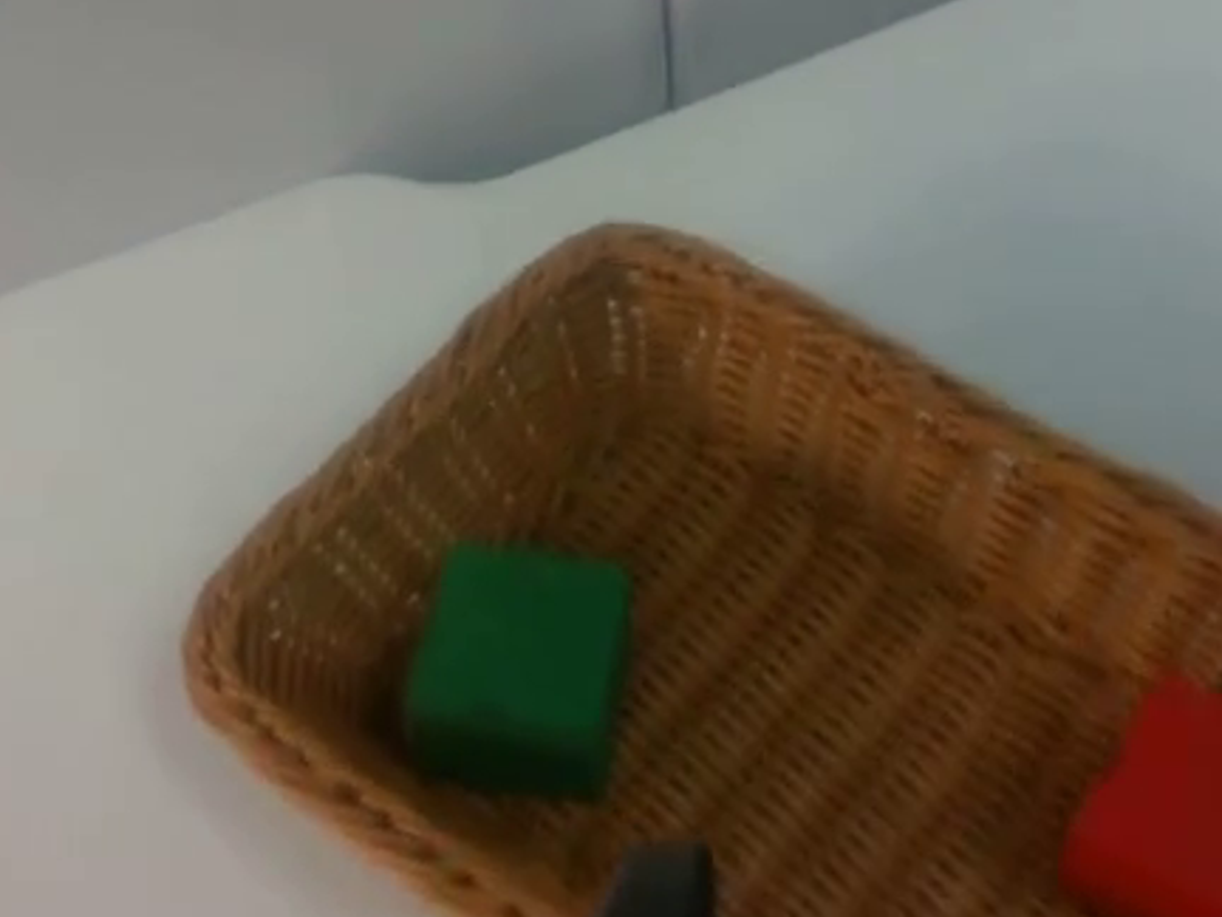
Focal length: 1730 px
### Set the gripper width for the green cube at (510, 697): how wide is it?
5.1 cm.

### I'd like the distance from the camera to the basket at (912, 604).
49.6 cm.

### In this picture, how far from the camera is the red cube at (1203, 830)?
40.3 cm.

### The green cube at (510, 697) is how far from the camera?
42.4 cm.

